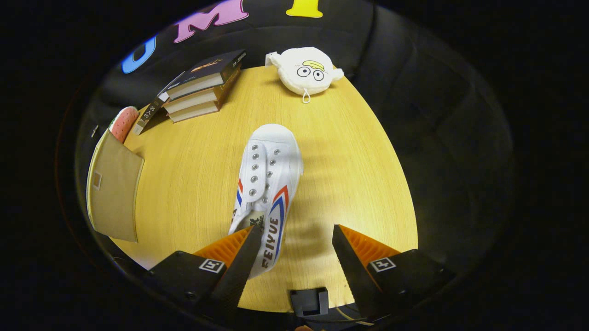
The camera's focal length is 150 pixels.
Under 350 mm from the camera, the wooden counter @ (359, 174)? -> yes
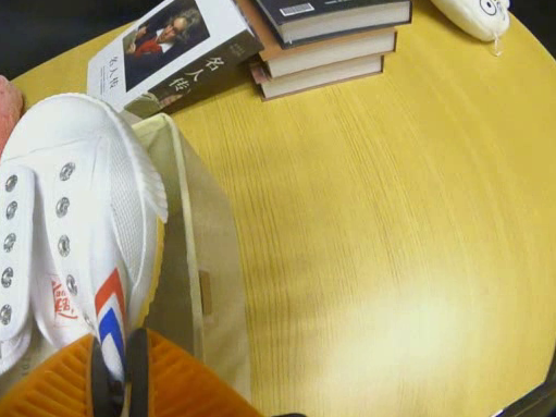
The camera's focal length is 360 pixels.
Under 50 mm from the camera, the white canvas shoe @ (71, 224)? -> no
